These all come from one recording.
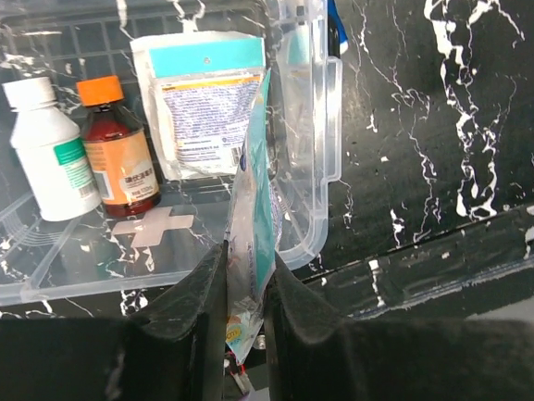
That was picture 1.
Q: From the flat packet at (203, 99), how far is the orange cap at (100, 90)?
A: approximately 69 mm
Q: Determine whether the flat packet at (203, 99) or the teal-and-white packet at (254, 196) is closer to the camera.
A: the teal-and-white packet
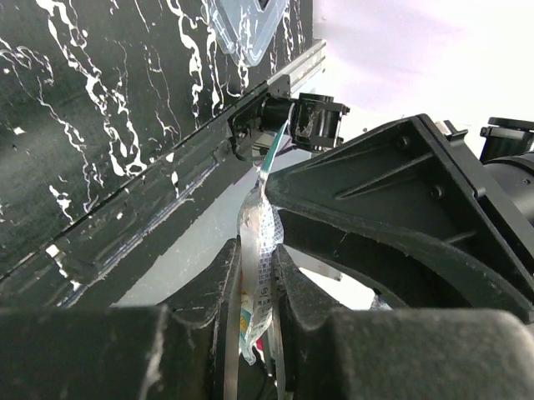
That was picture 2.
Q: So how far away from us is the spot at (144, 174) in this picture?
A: approximately 377 mm
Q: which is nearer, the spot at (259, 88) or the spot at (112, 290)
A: the spot at (112, 290)
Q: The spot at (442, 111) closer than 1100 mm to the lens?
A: yes
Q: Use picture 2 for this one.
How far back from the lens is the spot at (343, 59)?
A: approximately 733 mm
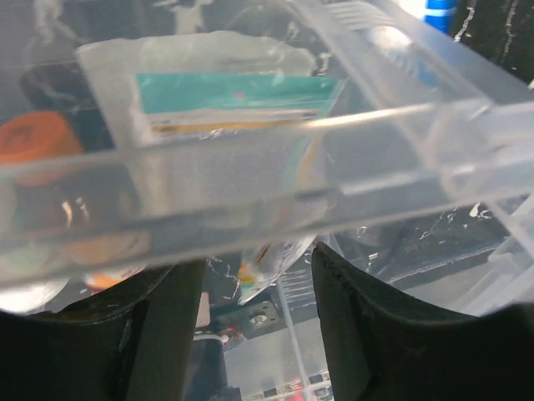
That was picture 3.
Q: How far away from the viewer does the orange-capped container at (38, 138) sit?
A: approximately 124 mm
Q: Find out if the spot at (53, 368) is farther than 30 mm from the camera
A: yes
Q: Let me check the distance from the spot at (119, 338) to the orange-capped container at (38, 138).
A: approximately 99 mm
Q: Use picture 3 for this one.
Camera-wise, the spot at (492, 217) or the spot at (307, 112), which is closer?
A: the spot at (307, 112)
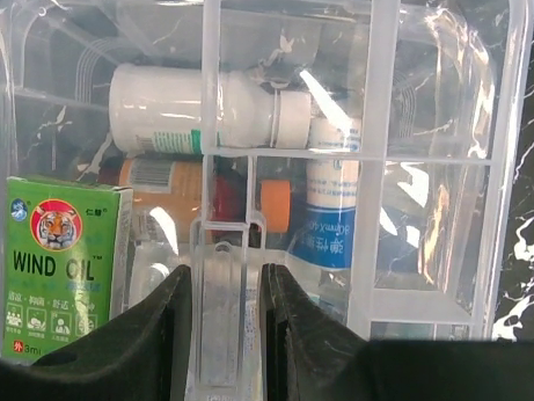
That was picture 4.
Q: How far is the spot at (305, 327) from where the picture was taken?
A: approximately 89 mm
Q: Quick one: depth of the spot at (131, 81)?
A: approximately 193 mm
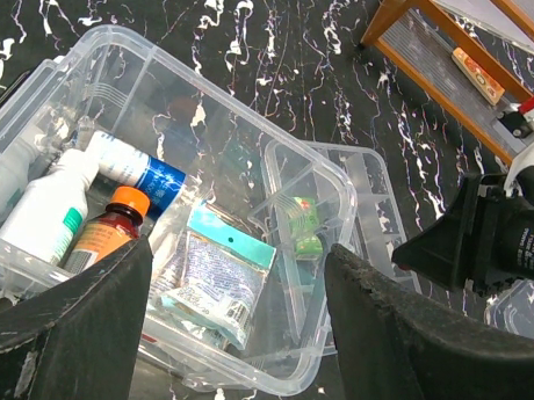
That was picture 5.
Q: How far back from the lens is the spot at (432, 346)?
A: approximately 69 mm
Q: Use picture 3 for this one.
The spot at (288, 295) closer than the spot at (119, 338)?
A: no
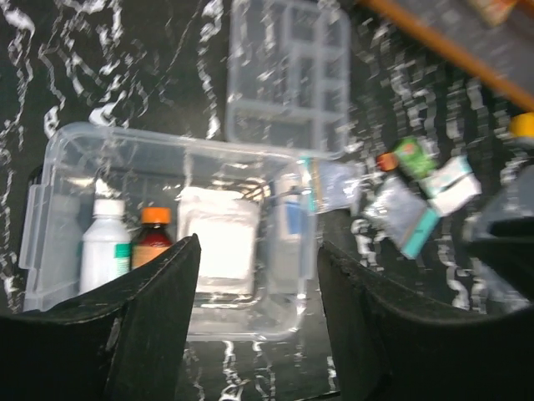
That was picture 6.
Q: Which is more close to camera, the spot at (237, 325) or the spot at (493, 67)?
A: the spot at (237, 325)
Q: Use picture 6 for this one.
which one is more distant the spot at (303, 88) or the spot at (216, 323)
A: the spot at (303, 88)
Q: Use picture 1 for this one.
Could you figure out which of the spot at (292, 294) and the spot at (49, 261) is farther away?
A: the spot at (49, 261)
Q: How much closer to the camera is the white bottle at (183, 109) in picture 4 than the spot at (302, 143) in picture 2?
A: 324 mm
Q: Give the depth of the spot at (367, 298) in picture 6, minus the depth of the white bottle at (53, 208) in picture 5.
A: -217 mm
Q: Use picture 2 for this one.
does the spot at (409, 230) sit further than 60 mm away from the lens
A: yes
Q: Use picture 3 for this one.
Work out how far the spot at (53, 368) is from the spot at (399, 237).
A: approximately 305 mm
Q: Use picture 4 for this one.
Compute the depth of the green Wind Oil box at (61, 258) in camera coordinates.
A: approximately 128 mm
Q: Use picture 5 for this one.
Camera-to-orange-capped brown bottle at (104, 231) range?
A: approximately 311 mm
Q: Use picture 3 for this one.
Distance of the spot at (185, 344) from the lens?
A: approximately 113 mm
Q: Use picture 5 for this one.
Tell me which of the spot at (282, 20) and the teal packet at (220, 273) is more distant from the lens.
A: the spot at (282, 20)
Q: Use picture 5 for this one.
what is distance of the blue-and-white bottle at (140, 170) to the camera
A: approximately 353 mm
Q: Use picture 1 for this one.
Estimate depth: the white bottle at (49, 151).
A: approximately 242 mm
